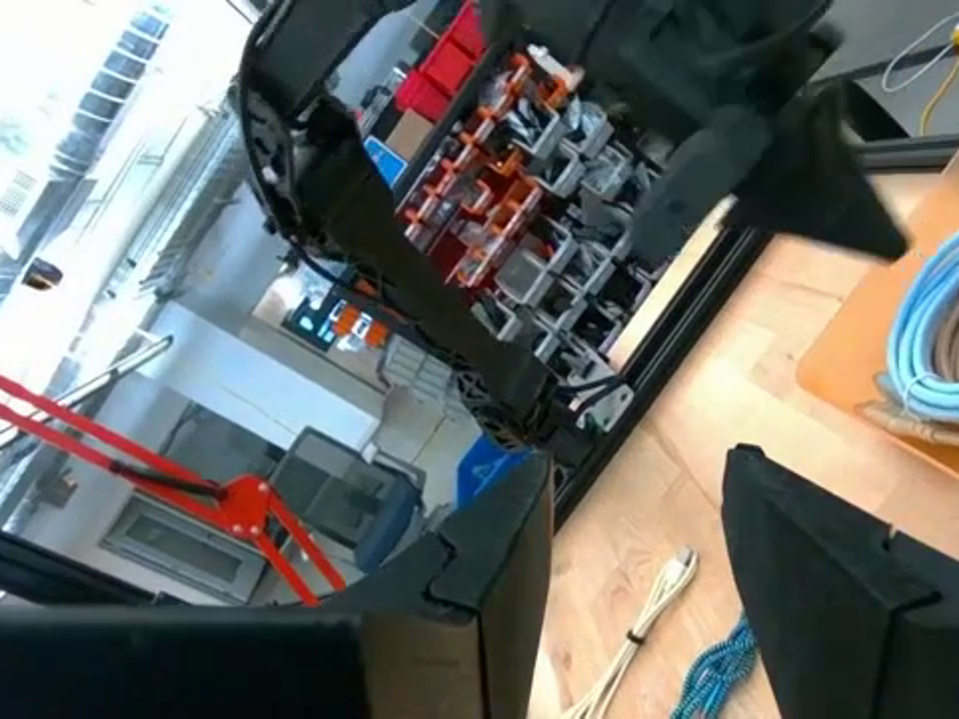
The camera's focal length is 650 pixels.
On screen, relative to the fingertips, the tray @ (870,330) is higher.
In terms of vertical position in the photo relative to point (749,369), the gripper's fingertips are further down.
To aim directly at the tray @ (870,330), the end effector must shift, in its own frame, down.
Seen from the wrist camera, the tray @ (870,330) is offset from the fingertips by 7.9 in to the right.
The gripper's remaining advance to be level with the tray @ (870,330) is 13.4 in.
